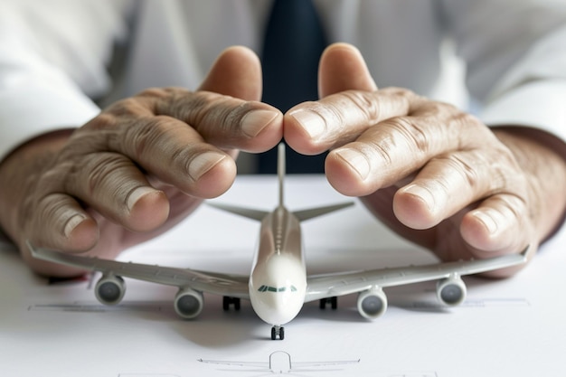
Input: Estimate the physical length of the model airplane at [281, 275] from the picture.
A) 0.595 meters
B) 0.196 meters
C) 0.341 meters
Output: B
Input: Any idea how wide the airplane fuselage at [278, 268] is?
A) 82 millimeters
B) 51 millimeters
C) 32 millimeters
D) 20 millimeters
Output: D
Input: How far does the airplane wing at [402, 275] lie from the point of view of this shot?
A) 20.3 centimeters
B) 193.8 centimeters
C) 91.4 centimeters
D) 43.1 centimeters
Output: D
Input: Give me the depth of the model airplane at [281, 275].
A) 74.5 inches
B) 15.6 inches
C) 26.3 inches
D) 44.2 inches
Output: B
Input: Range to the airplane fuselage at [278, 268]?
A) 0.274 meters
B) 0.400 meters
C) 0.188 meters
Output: B
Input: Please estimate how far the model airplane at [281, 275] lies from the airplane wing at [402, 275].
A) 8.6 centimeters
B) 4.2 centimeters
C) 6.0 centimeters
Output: C
